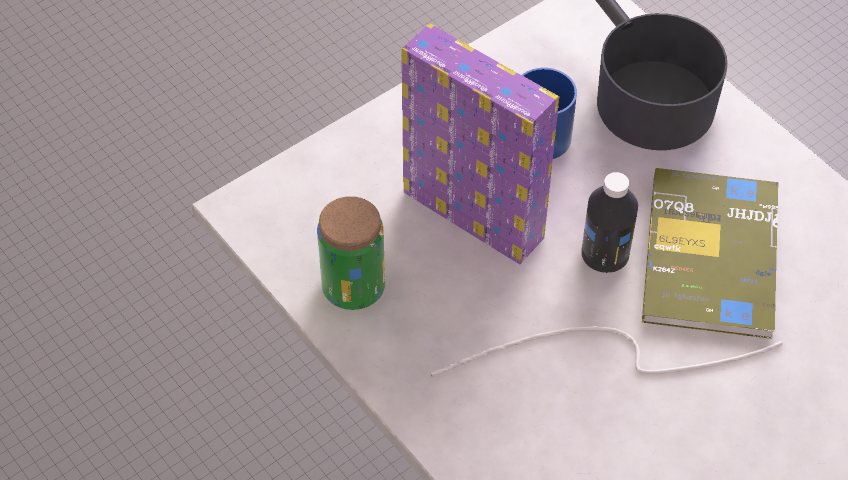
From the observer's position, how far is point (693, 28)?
2.194 m

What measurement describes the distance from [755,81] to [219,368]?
1.222 meters

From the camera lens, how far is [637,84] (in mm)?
2240

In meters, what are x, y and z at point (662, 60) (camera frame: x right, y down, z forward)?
(0.340, -0.256, 2.263)

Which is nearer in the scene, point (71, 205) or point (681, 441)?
point (681, 441)

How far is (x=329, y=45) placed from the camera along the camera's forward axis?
3.232 metres

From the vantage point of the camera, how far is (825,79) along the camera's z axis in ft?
10.432

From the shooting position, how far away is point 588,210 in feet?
6.522

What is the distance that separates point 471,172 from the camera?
1986mm

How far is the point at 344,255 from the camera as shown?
191.7 cm

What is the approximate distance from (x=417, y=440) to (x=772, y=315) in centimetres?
47.6

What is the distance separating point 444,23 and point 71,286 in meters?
0.947

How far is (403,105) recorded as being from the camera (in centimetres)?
198.5

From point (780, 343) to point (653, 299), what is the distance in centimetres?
16.6

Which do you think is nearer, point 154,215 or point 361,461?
point 361,461

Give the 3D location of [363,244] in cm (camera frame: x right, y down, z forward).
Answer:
(-7.3, 0.5, 191.0)

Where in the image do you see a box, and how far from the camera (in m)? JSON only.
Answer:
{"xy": [477, 142], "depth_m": 1.932}

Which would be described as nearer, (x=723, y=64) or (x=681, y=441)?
(x=681, y=441)
